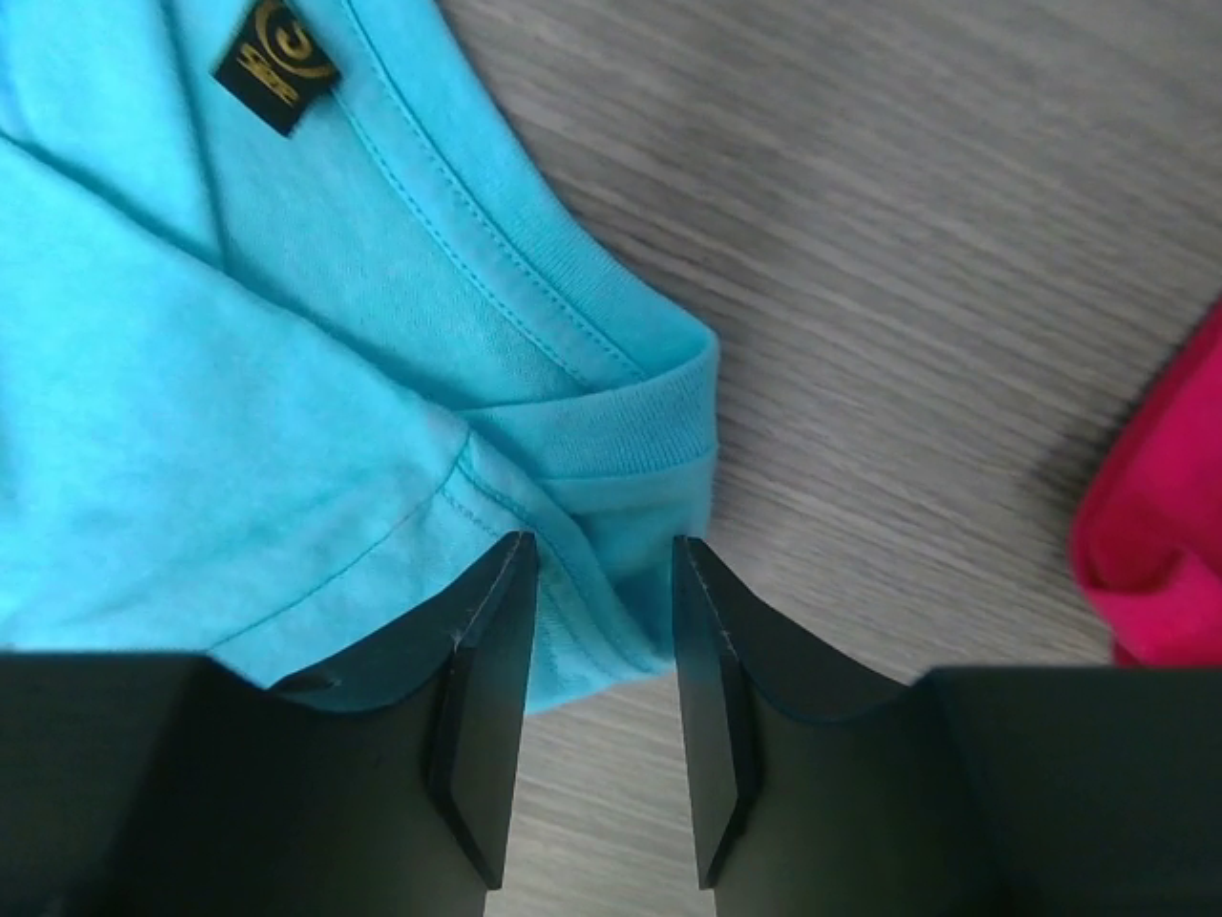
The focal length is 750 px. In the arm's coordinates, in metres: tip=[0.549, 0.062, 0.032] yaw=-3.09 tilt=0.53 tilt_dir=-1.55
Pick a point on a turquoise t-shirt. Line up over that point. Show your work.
Turquoise t-shirt: at (333, 354)
Where the gripper would land: (599, 536)
Error right in the image ≈ -0.050 m
Error up in the image ≈ 0.038 m
Image right, in the arm's axes = (cos(yaw), sin(yaw)) = (cos(-3.09), sin(-3.09)) = (-0.999, -0.052)
Image up, in the arm's axes = (-sin(yaw), cos(yaw)) = (0.052, -0.999)
Move = error right × image right + error up × image up = -0.050 × (-0.999, -0.052) + 0.038 × (0.052, -0.999) = (0.052, -0.035) m
New position = tip + move = (0.549, 0.062) + (0.052, -0.035) = (0.601, 0.027) m
Distance to move = √(0.052² + (-0.035)²) = 0.063 m
Already lined up (within 0.02 m)? 0.063 ≥ 0.02, so no
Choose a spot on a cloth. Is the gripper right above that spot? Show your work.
Cloth: at (1148, 535)
Where the gripper would land: (599, 536)
Error right in the image ≈ 0.100 m
Error up in the image ≈ 0.009 m
Image right, in the arm's axes = (cos(yaw), sin(yaw)) = (cos(-3.09), sin(-3.09)) = (-0.999, -0.052)
Image up, in the arm's axes = (-sin(yaw), cos(yaw)) = (0.052, -0.999)
Move = error right × image right + error up × image up = 0.100 × (-0.999, -0.052) + 0.009 × (0.052, -0.999) = (-0.099, -0.014) m
New position = tip + move = (0.549, 0.062) + (-0.099, -0.014) = (0.450, 0.048) m
Distance to move = √((-0.099)² + (-0.014)²) = 0.100 m
Lined up (within 0.02 m)? 0.100 ≥ 0.02, so no
